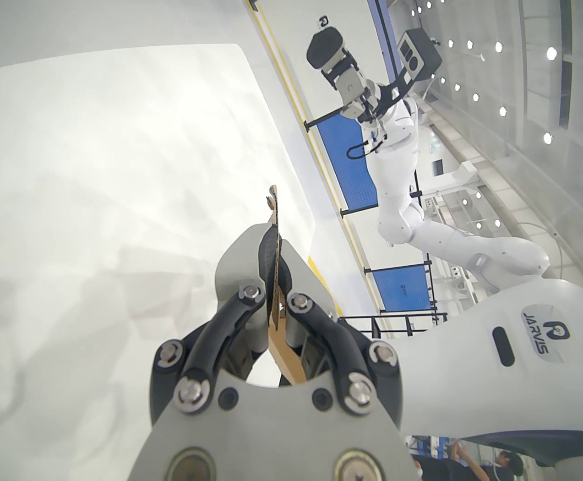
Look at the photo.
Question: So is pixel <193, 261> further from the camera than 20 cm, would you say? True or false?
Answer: True.

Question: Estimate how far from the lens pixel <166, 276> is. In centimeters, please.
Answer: 26.8 cm.

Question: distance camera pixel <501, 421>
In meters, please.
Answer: 0.315 m.

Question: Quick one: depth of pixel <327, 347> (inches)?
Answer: 2.9 in.

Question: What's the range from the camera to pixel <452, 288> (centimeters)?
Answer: 440.0 cm.

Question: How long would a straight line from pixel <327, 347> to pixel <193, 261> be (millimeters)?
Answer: 283 mm.

